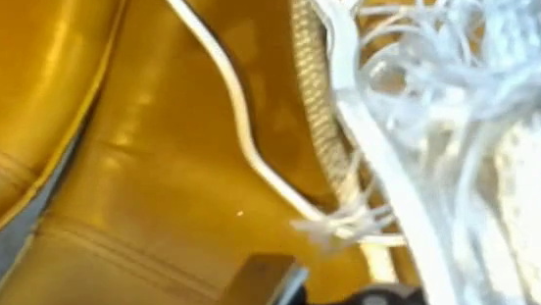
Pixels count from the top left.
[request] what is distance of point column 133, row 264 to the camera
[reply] 38.7 cm.
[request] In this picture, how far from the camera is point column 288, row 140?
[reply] It's 38.5 cm away.
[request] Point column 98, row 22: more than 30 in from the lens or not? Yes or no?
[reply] no
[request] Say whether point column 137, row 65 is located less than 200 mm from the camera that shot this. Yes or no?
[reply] no
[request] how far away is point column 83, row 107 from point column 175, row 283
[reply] Straight line: 10.5 cm.
